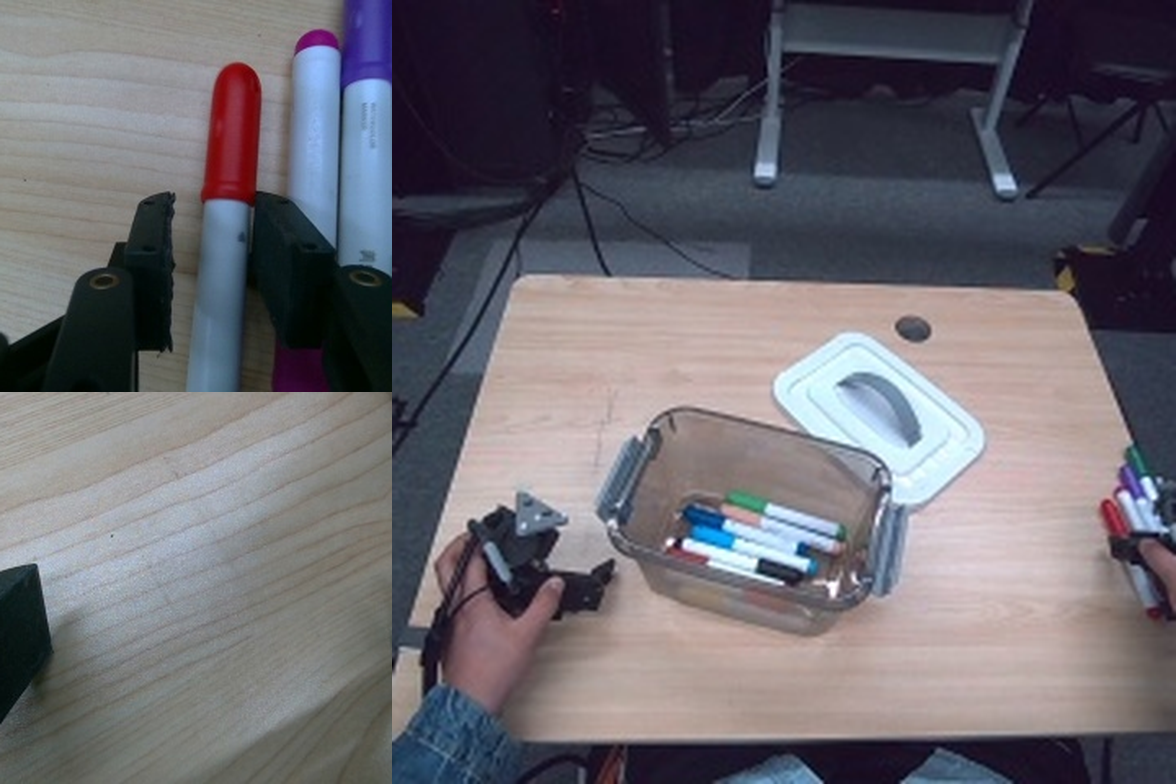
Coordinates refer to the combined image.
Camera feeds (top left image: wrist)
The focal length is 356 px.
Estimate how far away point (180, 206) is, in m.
0.120
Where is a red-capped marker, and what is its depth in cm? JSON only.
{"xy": [227, 203], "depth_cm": 8.9}
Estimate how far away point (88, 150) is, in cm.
12.6
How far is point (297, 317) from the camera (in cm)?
7.1
